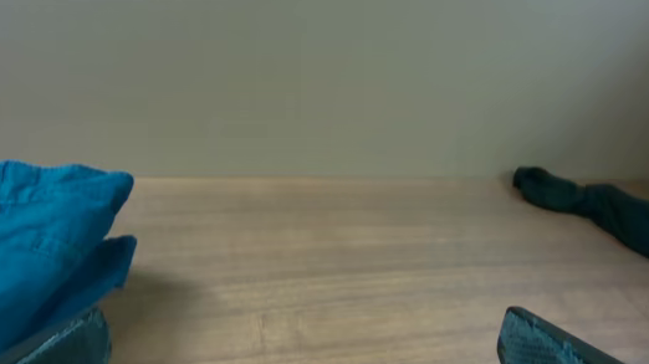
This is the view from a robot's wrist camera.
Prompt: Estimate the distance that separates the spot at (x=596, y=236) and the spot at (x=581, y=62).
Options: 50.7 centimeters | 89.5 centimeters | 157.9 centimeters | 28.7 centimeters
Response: 28.7 centimeters

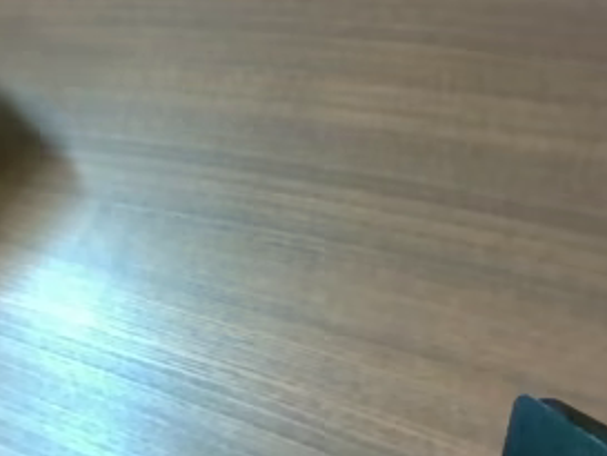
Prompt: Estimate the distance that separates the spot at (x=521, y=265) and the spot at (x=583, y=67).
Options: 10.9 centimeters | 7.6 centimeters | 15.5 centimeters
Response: 15.5 centimeters

